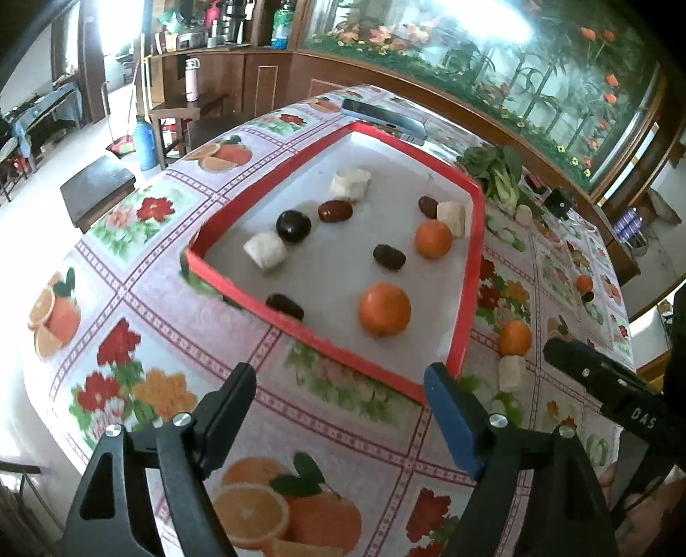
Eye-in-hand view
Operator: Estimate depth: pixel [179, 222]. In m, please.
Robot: 0.19m
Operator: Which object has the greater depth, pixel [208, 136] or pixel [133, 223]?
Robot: Pixel [208, 136]
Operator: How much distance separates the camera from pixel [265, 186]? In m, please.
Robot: 0.21m
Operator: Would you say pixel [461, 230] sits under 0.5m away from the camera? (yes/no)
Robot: Yes
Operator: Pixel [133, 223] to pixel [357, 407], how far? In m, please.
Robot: 0.24m
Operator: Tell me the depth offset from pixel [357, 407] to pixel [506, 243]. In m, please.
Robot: 0.13m
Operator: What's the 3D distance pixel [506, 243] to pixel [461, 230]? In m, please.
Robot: 0.12m
